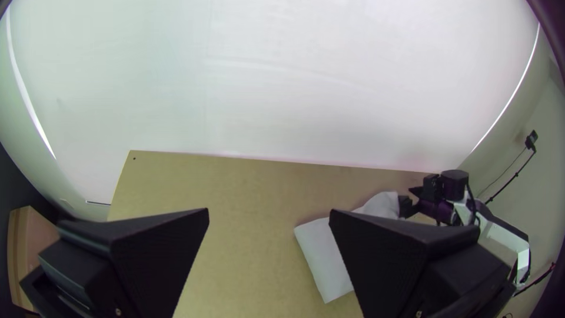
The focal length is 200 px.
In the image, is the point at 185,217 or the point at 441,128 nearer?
the point at 185,217

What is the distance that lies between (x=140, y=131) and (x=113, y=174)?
0.817 ft

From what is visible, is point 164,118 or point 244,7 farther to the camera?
point 164,118

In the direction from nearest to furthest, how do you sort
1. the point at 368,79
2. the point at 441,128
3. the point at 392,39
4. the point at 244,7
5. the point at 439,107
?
the point at 244,7 → the point at 392,39 → the point at 368,79 → the point at 439,107 → the point at 441,128

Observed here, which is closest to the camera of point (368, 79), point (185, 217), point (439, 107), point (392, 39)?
point (185, 217)

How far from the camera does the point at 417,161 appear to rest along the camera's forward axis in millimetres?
651

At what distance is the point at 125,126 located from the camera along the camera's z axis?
39.2 cm

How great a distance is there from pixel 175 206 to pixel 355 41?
48.8 cm

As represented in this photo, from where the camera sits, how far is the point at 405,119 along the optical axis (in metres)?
0.479

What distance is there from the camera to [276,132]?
1.554 feet

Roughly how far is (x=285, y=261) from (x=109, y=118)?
511mm

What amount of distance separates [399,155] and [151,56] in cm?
75.7

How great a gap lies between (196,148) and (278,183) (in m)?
0.218

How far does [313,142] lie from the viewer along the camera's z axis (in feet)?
1.681

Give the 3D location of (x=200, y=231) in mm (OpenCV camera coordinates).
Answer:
(-34, 35, 92)

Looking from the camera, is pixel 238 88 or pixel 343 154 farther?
pixel 343 154

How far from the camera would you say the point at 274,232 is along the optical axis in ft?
1.325

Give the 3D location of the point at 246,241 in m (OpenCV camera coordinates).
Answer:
(-0.046, 0.158, 0.379)

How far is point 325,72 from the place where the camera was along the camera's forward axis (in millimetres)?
362

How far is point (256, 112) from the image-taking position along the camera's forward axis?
424 millimetres

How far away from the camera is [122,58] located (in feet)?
0.888

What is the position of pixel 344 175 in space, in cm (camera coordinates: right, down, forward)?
(20.9, 4.0, 54.7)

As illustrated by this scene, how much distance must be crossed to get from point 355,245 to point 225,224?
351 mm
